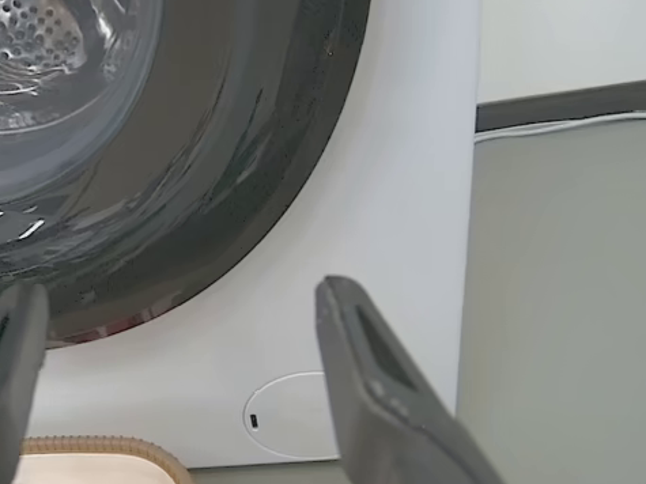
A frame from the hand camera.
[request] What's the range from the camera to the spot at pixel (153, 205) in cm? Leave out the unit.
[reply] 35.2
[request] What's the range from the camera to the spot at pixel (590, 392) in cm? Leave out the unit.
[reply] 63.0
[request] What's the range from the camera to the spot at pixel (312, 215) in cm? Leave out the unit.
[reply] 41.2
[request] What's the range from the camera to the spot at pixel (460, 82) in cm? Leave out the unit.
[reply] 36.6
